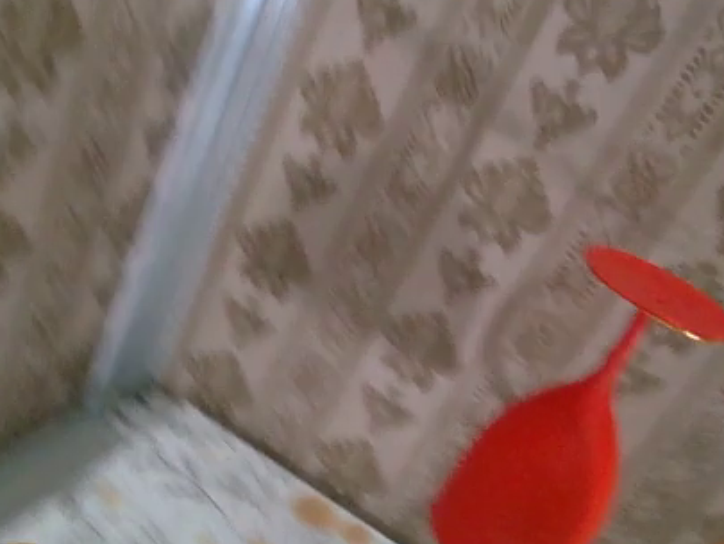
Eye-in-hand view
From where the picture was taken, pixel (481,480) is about 337 mm away.
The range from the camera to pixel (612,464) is 313 mm.
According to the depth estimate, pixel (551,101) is 469 mm from the camera.
